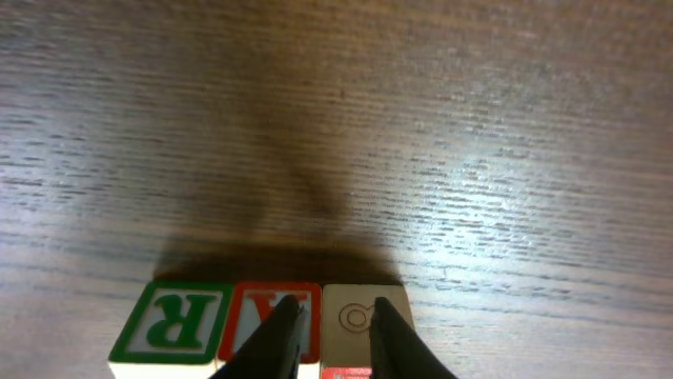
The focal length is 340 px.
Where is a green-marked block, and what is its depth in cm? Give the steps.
Position in the image: (166, 343)
Endpoints: (123, 329), (221, 332)
Size in pixels = sqrt((221 - 123)**2 + (332 - 329)**2) = 98 px
Actual size ~ 3.0 cm
Depth = focal length * actual size / size in pixels = 340 * 3.0 / 98 = 10.4 cm
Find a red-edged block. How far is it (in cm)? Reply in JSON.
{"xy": [258, 295], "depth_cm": 11.4}
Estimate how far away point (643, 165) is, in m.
0.101
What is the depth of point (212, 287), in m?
0.116
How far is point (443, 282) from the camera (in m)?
0.126
